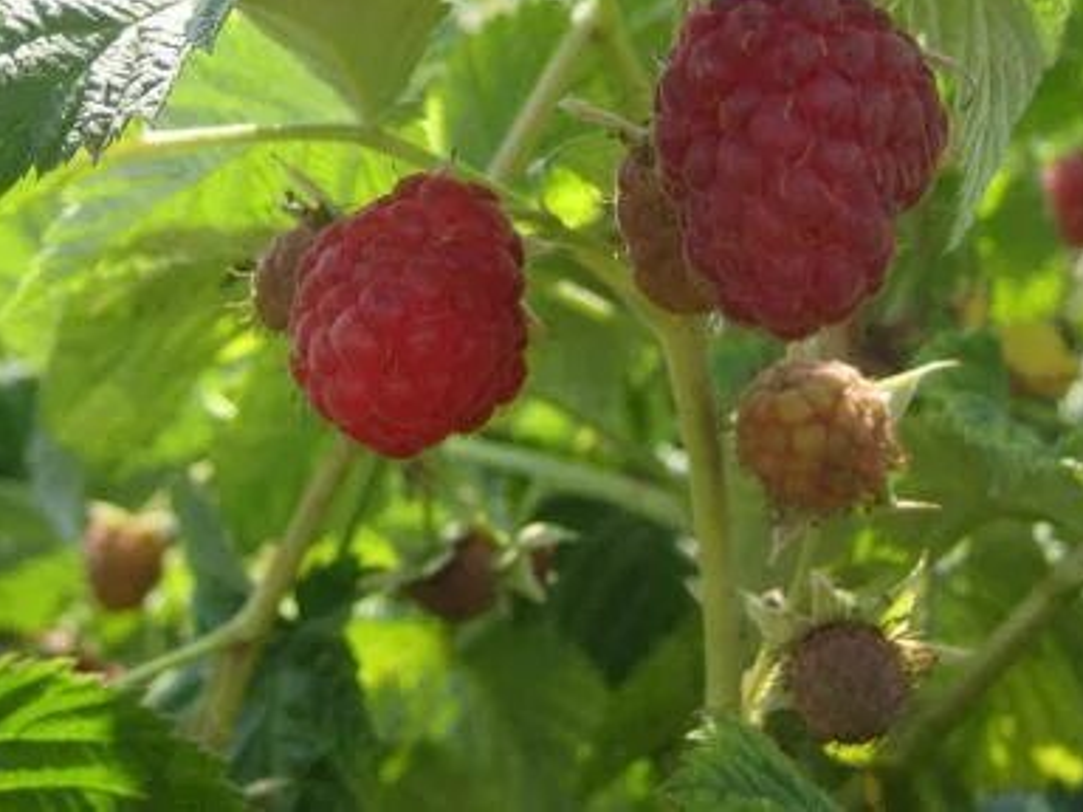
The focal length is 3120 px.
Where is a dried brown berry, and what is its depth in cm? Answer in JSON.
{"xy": [655, 238], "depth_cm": 23.0}
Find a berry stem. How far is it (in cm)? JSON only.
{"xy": [706, 511], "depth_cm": 23.8}
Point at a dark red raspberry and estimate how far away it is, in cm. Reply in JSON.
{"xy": [796, 148], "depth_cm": 21.6}
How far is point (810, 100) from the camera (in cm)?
21.8
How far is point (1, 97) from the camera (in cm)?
21.7
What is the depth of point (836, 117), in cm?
21.8
